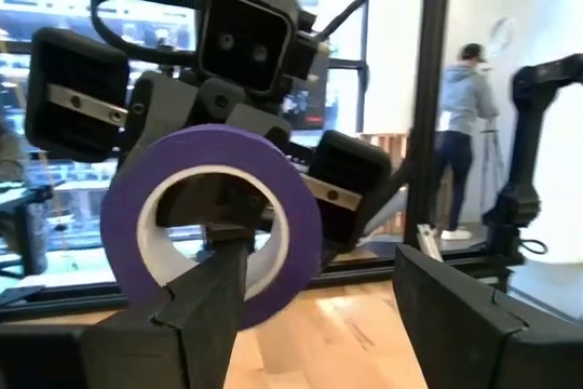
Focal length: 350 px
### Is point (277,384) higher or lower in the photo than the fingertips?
lower

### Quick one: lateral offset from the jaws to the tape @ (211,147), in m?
left: 0.032

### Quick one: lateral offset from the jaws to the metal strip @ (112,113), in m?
left: 0.103

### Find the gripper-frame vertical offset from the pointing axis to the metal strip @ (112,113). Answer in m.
up: 0.034

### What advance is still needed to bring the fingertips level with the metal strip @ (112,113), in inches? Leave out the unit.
3.7

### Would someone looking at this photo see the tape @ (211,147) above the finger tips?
yes

